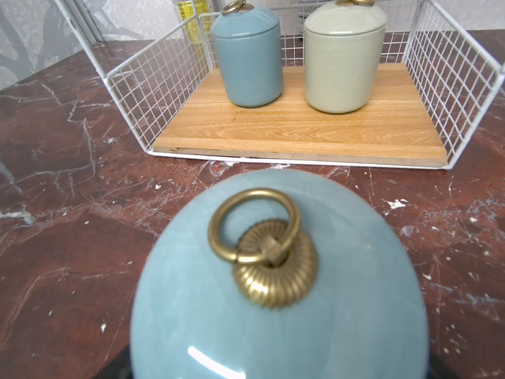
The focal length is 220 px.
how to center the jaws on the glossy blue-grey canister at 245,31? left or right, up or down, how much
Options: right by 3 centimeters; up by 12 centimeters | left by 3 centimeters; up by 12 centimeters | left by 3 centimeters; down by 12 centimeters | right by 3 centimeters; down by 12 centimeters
left by 3 centimeters; up by 12 centimeters

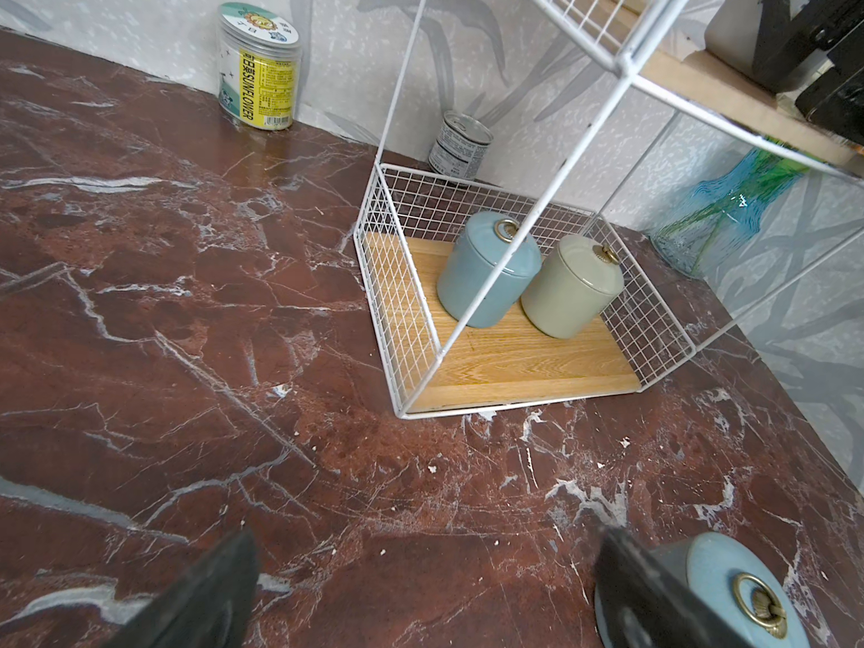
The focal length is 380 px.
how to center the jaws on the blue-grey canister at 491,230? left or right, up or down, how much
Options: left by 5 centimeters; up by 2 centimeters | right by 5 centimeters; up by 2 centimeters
right by 5 centimeters; up by 2 centimeters

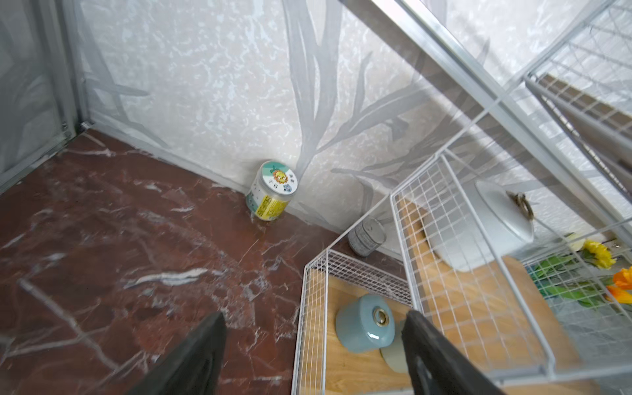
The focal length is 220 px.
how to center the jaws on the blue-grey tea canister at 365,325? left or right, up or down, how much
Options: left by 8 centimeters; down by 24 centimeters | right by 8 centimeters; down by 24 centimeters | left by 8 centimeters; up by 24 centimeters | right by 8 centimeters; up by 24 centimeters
right by 8 centimeters; down by 24 centimeters

